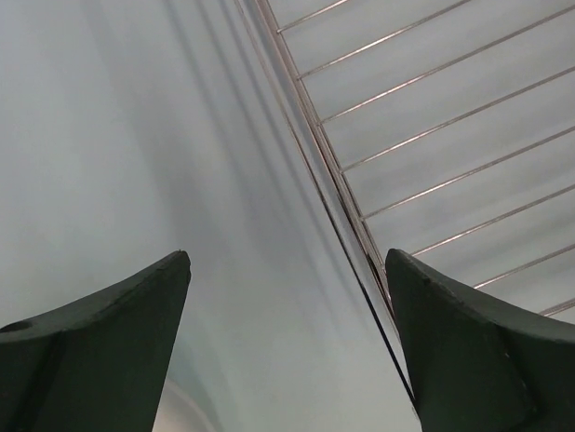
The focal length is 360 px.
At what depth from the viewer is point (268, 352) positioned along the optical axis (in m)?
0.232

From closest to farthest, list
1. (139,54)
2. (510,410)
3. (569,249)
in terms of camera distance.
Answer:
(510,410) → (569,249) → (139,54)

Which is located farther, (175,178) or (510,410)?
(175,178)

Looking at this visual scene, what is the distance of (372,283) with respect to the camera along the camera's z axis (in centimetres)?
22.6

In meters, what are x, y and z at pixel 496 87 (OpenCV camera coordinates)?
(0.128, -0.079, 0.220)

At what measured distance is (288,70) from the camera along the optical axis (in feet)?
0.755

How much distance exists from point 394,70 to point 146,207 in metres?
0.181

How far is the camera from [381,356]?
8.91 inches

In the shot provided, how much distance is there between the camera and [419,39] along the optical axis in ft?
0.733

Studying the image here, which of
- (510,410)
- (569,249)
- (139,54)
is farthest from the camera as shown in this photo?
(139,54)

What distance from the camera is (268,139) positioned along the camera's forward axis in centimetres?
23.1

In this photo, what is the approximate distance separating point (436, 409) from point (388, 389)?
0.465 ft

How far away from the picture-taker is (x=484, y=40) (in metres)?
0.220

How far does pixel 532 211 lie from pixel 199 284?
212mm

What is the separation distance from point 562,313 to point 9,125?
376mm

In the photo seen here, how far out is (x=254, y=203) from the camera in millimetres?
232

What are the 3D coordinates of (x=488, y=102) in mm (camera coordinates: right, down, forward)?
(124, -69, 220)

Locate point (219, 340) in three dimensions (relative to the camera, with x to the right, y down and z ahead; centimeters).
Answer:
(-4.4, 8.0, 23.4)

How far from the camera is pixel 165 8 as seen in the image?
236mm

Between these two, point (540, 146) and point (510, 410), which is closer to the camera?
point (510, 410)

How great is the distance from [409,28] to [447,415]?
21.5 cm

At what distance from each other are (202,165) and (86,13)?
5.08 inches

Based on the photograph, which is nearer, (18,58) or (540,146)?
(540,146)
